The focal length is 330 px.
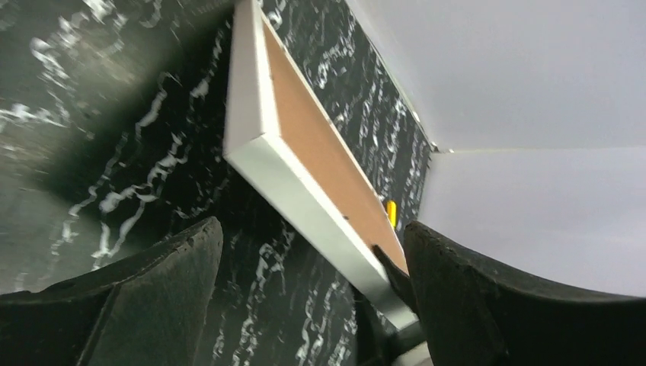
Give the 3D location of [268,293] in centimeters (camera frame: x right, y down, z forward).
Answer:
(-7.1, 15.7, 47.9)

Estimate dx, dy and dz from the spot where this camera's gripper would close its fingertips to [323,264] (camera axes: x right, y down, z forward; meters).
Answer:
(0.014, 0.120, 0.435)

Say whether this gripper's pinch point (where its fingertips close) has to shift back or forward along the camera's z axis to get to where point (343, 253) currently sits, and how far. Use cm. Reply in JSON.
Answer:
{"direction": "forward", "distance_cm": 9.0}

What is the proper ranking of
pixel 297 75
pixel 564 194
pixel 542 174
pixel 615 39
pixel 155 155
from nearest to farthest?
pixel 155 155 → pixel 297 75 → pixel 615 39 → pixel 564 194 → pixel 542 174

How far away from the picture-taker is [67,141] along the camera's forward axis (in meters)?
0.285

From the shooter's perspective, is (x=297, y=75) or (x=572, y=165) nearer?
(x=297, y=75)

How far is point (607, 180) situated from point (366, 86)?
637 mm

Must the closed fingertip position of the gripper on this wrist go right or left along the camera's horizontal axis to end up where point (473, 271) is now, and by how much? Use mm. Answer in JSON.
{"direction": "right", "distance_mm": 44}

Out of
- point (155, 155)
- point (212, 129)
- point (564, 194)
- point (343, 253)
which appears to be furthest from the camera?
point (564, 194)

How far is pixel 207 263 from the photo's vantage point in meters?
0.132

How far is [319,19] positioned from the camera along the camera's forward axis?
56.9 centimetres

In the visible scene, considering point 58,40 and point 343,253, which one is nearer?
point 343,253

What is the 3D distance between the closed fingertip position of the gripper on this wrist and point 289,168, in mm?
40

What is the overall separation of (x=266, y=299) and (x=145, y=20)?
37.6 cm

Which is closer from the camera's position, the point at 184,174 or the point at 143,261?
the point at 143,261

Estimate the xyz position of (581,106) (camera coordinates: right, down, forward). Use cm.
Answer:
(60.3, -18.2, 74.1)

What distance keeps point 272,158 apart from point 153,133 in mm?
232

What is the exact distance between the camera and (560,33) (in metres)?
0.609

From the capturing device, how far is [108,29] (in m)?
0.309

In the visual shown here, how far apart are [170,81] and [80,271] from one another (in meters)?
0.208

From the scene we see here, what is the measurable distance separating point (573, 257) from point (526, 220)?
12.7 cm

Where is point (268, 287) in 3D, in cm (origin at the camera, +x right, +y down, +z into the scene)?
(-7.1, 14.7, 47.9)

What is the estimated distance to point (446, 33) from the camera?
675 mm

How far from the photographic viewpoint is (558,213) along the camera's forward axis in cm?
81.0

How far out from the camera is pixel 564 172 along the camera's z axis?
843 millimetres

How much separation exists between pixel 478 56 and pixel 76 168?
2.453 ft

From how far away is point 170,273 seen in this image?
0.098 meters
